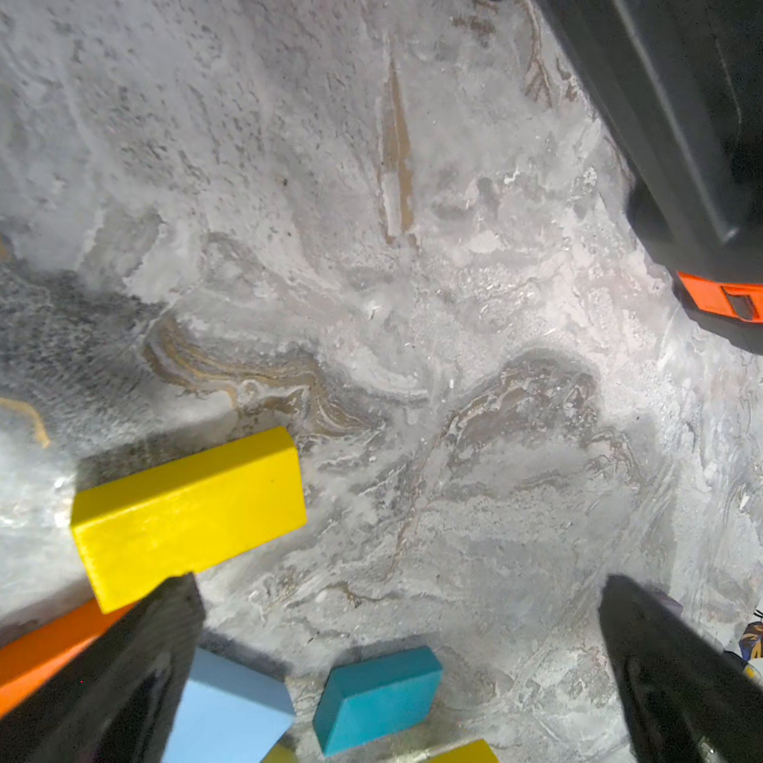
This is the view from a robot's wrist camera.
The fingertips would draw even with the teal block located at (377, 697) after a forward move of 4.6 cm.
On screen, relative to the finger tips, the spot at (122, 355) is higher.
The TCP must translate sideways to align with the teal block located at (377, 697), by 1.0 cm to the left.
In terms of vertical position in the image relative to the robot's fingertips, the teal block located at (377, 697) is further down.
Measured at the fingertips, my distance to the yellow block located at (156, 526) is 7.2 cm.
